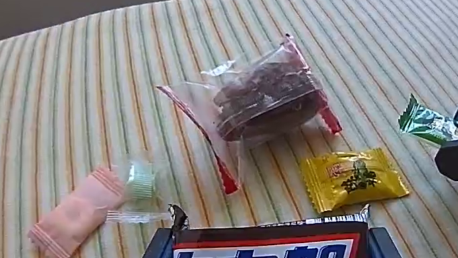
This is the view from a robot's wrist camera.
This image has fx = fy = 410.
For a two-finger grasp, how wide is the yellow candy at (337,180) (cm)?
2.3

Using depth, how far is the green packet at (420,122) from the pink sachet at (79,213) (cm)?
15.5

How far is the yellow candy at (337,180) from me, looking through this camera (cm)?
17.8

